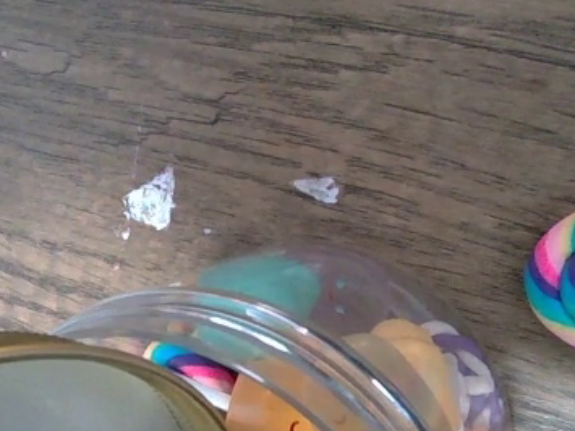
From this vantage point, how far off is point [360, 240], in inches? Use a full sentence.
Along the camera's viewing axis, point [360, 240] is 5.2 inches out.
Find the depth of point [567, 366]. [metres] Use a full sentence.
From where the picture was taken, point [567, 366] is about 0.120 metres away.
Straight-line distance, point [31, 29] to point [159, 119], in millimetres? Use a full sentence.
The distance from point [31, 29] to point [159, 119] is 45 millimetres.
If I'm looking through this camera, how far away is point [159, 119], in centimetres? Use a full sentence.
The range from the camera to point [159, 119] is 14.9 centimetres.
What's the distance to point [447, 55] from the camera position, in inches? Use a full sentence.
Measured from the camera, point [447, 55] is 4.8 inches away.
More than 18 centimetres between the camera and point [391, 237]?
no
